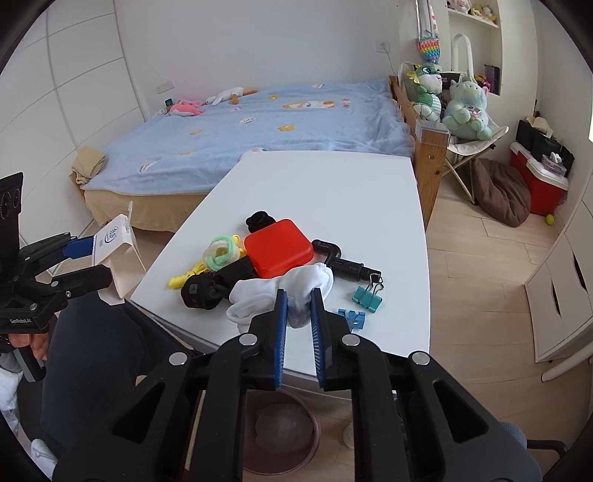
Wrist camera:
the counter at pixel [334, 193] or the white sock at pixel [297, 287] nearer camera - The white sock.
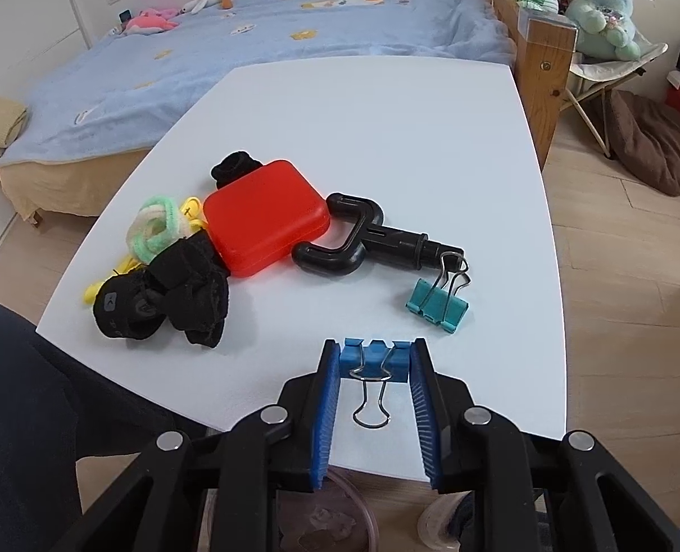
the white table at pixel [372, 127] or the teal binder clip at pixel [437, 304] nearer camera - The teal binder clip.
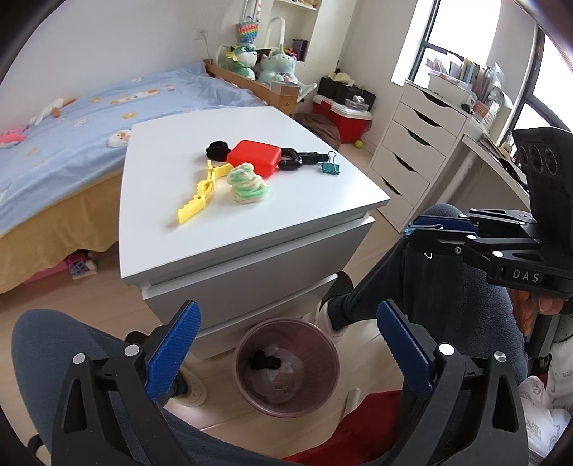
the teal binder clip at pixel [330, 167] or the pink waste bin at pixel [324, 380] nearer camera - The teal binder clip.
